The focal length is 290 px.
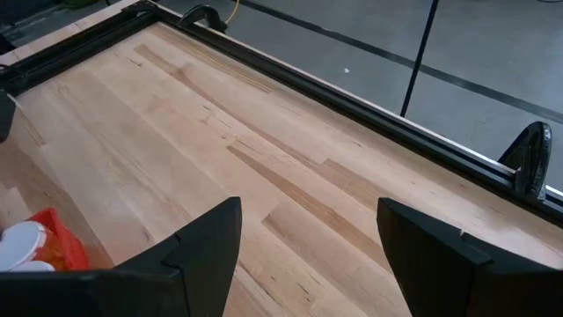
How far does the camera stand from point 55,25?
2.68 metres

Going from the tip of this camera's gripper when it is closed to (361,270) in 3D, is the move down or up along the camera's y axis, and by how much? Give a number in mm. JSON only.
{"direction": "down", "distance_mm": 88}

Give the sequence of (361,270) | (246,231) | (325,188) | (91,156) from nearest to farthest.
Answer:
1. (361,270)
2. (246,231)
3. (325,188)
4. (91,156)

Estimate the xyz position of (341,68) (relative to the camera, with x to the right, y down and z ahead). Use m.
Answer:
(0.370, -0.614, 1.934)

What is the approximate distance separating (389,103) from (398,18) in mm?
1003

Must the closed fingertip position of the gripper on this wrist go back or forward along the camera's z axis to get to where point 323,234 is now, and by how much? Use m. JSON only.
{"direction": "forward", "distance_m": 0.188}

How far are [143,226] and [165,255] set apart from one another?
0.30 meters

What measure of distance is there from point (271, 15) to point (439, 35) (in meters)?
1.35

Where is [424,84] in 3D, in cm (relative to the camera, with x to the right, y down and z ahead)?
(84.8, -46.2, 175.6)

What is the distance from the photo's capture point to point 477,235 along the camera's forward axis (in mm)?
281

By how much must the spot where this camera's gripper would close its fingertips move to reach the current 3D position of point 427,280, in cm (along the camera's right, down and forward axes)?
(2.7, 1.4, -3.4)

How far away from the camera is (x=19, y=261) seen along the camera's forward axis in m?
0.24

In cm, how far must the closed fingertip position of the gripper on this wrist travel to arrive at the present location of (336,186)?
22.7

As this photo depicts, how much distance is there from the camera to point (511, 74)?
173.4cm

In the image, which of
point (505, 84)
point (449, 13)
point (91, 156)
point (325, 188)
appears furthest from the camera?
point (449, 13)

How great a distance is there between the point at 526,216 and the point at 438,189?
0.08 meters

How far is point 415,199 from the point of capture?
31.1cm

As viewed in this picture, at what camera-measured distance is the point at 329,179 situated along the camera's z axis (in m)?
0.34

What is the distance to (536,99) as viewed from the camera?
1592 mm

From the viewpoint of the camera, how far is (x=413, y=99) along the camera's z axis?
5.526ft

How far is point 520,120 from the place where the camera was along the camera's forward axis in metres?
1.51

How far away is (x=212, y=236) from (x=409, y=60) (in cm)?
213.3

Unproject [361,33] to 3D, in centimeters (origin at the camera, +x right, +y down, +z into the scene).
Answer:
(56.1, -94.8, 215.9)

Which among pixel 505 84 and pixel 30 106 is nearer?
pixel 30 106

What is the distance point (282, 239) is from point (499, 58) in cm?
218.8

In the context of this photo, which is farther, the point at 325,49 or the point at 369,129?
the point at 325,49
